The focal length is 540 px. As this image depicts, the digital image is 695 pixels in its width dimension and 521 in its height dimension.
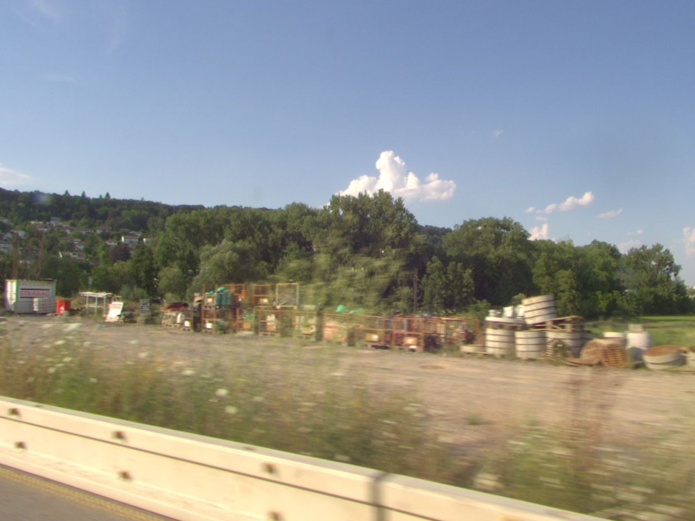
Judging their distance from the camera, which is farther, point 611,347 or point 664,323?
point 664,323

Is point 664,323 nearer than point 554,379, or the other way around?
point 554,379

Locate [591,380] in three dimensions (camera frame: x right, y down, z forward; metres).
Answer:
(4.62, 2.17, 9.93)

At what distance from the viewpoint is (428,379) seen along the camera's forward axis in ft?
32.9

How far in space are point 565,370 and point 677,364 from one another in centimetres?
235

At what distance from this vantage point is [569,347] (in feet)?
41.6

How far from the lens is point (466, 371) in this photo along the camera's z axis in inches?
445

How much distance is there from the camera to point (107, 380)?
5075 millimetres

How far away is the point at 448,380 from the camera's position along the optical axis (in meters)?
9.96

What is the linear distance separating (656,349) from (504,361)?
13.7 feet

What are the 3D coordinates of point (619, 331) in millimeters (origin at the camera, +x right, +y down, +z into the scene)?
(8060, 2004, 15550)

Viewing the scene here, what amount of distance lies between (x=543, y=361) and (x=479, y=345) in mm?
2288

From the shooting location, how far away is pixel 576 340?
12.9 meters

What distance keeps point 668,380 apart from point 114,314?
92.2 feet

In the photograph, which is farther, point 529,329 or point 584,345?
point 529,329

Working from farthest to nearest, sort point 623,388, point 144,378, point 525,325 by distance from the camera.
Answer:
point 525,325 → point 623,388 → point 144,378

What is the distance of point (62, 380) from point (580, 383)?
8104 mm

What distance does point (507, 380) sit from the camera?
9.88 meters

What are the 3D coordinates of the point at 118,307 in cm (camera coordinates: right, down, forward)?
(-1248, 246, 3055)

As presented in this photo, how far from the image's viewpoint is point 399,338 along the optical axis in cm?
1595

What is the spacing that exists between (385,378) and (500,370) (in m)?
2.83

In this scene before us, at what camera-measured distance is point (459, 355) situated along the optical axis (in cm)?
1402

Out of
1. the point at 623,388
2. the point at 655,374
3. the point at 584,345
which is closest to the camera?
the point at 623,388
